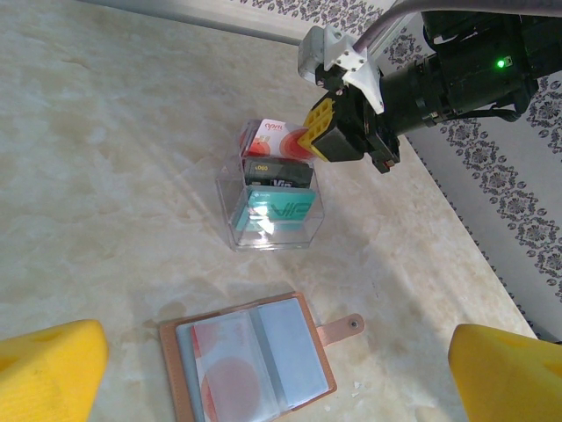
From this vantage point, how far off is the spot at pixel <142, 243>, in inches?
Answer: Around 12.8 in
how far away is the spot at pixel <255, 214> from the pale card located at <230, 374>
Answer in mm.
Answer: Around 155 mm
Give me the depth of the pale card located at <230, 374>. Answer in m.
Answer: Around 0.295 m
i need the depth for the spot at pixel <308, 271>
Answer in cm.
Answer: Around 41.0 cm
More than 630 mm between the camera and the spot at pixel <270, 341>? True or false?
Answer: False
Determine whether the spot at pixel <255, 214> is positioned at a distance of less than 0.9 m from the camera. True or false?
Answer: True
